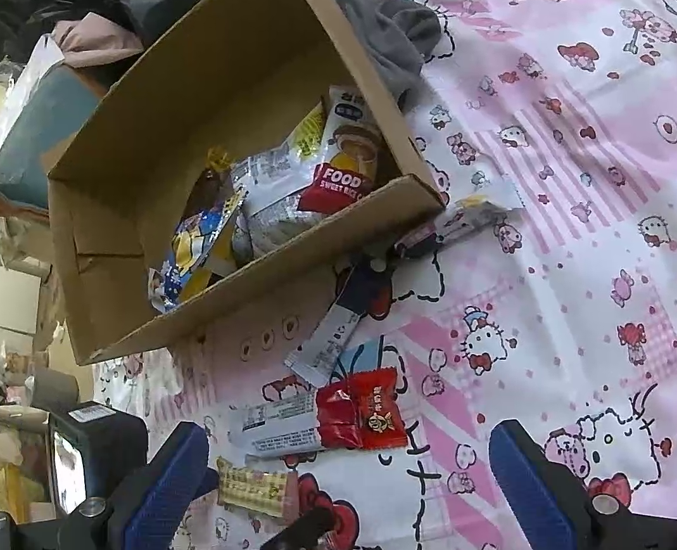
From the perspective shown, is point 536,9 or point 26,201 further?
point 26,201

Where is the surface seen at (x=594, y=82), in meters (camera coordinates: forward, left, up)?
(0.188, -0.161, 0.130)

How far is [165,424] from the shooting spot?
0.998 ft

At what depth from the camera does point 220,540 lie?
0.764 feet

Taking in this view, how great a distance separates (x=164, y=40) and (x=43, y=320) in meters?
2.672

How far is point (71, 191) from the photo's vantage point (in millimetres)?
302

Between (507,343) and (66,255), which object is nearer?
(507,343)

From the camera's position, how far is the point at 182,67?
25.0 centimetres

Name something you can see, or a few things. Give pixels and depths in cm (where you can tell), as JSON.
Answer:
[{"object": "cardboard box", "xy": [263, 291]}, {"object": "grey cloth", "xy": [403, 38], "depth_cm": 26.3}]

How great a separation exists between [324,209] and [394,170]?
5.4cm

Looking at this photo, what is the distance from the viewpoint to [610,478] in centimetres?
13.1

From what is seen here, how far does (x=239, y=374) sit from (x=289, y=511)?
111mm

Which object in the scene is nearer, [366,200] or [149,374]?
[366,200]

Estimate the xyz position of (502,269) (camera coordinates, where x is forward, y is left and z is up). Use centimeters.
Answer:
(20.2, -9.0, 0.4)

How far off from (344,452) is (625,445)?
0.517 ft

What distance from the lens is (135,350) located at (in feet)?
0.941

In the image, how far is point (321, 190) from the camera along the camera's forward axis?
207 mm

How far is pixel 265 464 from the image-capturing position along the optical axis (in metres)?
0.241
